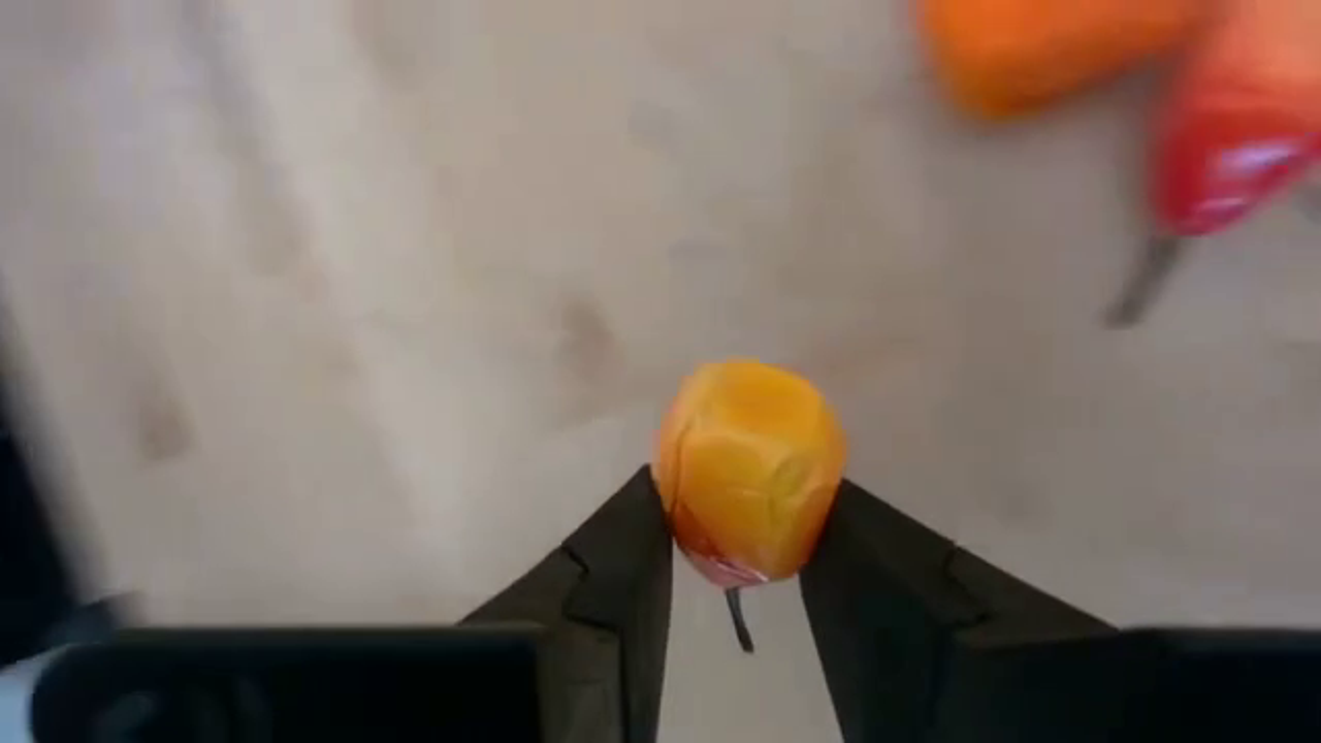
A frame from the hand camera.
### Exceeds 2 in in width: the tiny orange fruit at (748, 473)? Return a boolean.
False

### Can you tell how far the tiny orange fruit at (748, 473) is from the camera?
It's about 8.4 cm away.

